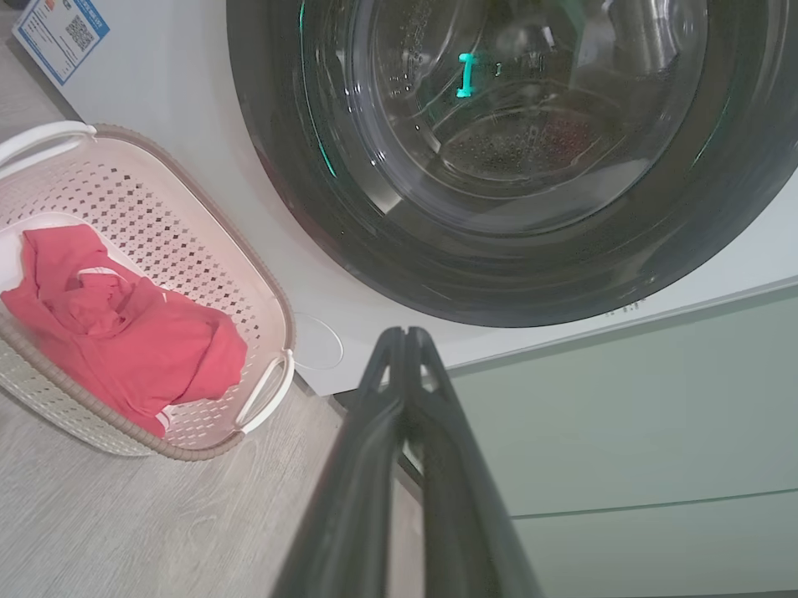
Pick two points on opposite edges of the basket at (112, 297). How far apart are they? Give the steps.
Physical size: about 26.0 cm
Endpoints: (15, 395), (209, 201)
Size in pixels = sqrt((209 - 15)^2 + (395 - 201)^2) = 274 px
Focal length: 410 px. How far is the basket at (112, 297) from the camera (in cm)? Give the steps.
Distance from the camera = focal length * physical size / size in pixels = 410 * 26.0 / 274 = 38.9 cm
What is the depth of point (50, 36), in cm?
42.5
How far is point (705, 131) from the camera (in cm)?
34.5
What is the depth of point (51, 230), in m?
0.422
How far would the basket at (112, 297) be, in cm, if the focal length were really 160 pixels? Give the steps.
Distance from the camera = focal length * physical size / size in pixels = 160 * 26.0 / 274 = 15.2 cm
